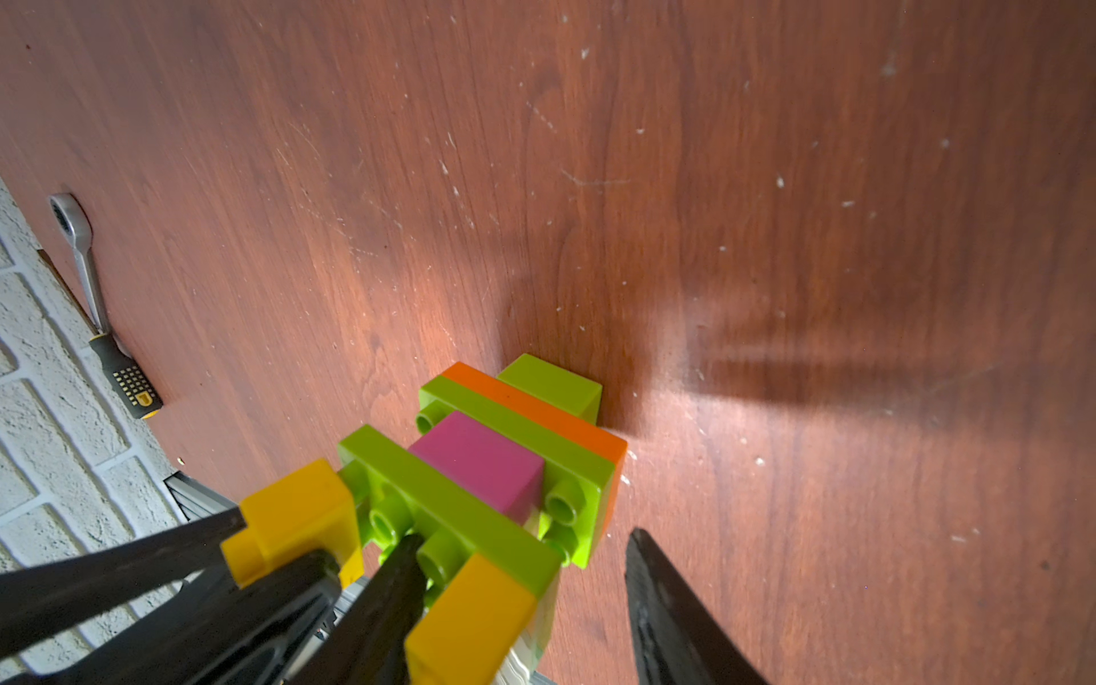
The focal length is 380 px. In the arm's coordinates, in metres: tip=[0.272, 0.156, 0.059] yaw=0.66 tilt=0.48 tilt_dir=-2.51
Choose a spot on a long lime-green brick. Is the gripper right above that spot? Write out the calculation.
Long lime-green brick: pixel (515, 427)
Going straight down, the gripper lands at: (551, 520)
Offset right in the picture ≈ -0.014 m
Offset up in the picture ≈ 0.019 m
Picture right, in the arm's axes = (cos(yaw), sin(yaw)) = (cos(0.66), sin(0.66)) = (0.790, 0.613)
Picture up, in the arm's axes = (-sin(yaw), cos(yaw)) = (-0.613, 0.790)
Move = offset right * picture right + offset up * picture up = -0.014 * (0.790, 0.613) + 0.019 * (-0.613, 0.790) = (-0.023, 0.006) m
Goal = tip + move = (0.272, 0.156) + (-0.023, 0.006) = (0.249, 0.162) m
Distance to move = sqrt((-0.023)^2 + 0.006^2) = 0.024 m
Lined up (within 0.02 m)? 0.024 >= 0.02, so no
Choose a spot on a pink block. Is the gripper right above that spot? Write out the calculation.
Pink block: pixel (480, 462)
Going straight down, the gripper lands at: (551, 520)
Offset right in the picture ≈ -0.017 m
Offset up in the picture ≈ 0.018 m
Picture right, in the arm's axes = (cos(yaw), sin(yaw)) = (cos(0.66), sin(0.66)) = (0.790, 0.613)
Picture up, in the arm's axes = (-sin(yaw), cos(yaw)) = (-0.613, 0.790)
Move = offset right * picture right + offset up * picture up = -0.017 * (0.790, 0.613) + 0.018 * (-0.613, 0.790) = (-0.024, 0.004) m
Goal = tip + move = (0.272, 0.156) + (-0.024, 0.004) = (0.248, 0.160) m
Distance to move = sqrt((-0.024)^2 + 0.004^2) = 0.024 m
Lined up (within 0.02 m)? 0.024 >= 0.02, so no
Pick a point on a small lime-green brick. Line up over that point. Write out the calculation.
Small lime-green brick: pixel (552, 383)
Going straight down, the gripper lands at: (551, 520)
Offset right in the picture ≈ -0.015 m
Offset up in the picture ≈ 0.018 m
Picture right, in the arm's axes = (cos(yaw), sin(yaw)) = (cos(0.66), sin(0.66)) = (0.790, 0.613)
Picture up, in the arm's axes = (-sin(yaw), cos(yaw)) = (-0.613, 0.790)
Move = offset right * picture right + offset up * picture up = -0.015 * (0.790, 0.613) + 0.018 * (-0.613, 0.790) = (-0.023, 0.005) m
Goal = tip + move = (0.272, 0.156) + (-0.023, 0.005) = (0.249, 0.161) m
Distance to move = sqrt((-0.023)^2 + 0.005^2) = 0.024 m
Already lined up (within 0.02 m)? 0.024 >= 0.02, so no
